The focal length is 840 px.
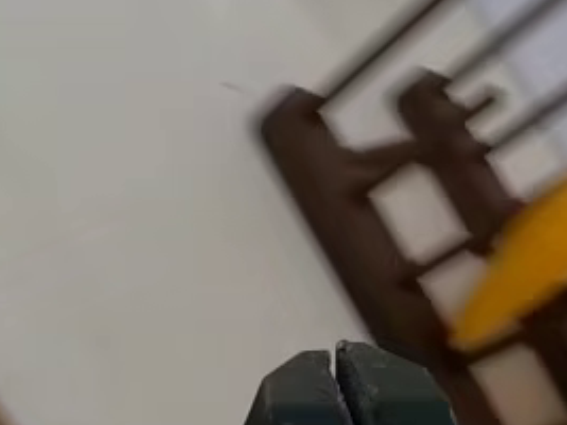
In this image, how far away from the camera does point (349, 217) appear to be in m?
0.32

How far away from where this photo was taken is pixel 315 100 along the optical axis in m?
0.34

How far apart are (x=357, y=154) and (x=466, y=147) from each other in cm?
7.0

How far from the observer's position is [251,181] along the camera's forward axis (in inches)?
12.74

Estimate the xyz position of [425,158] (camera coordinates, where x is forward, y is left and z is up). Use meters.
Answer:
(0.378, -0.063, 0.023)

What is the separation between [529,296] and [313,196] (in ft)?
0.37

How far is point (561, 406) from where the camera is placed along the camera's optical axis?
36.4 centimetres

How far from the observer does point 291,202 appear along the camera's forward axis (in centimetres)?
33.2

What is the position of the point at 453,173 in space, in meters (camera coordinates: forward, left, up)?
(0.383, -0.076, 0.017)

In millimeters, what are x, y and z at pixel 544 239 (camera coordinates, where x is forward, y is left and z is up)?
(231, -71, -8)

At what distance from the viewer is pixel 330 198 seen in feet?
1.07

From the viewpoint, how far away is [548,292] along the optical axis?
0.23 metres

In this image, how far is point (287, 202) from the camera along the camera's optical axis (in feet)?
1.09

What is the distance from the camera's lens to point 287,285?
12.17 inches
